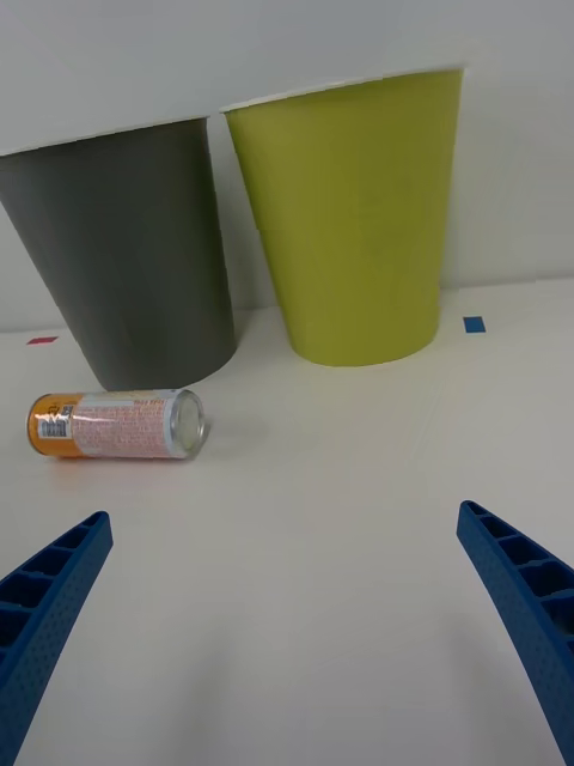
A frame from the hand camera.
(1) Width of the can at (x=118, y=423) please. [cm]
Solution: 5.1 cm
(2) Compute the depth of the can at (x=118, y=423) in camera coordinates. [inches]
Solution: 13.7 in
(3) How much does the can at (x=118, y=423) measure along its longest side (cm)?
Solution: 14.1 cm
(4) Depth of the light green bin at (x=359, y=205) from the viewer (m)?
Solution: 0.361 m
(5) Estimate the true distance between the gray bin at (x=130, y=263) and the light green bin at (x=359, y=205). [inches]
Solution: 7.6 in
